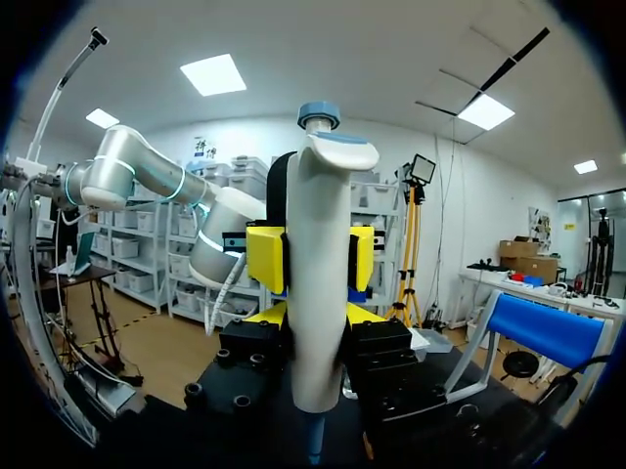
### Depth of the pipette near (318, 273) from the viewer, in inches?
Around 2.9 in.

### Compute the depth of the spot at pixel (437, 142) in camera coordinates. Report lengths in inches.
Around 94.0 in.

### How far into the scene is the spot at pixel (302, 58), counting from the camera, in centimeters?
Around 136.8 cm.

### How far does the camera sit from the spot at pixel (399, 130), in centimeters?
Around 238.7 cm.

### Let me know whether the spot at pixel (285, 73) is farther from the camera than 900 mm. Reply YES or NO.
YES.

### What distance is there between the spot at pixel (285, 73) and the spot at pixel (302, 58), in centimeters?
Around 29.7 cm.

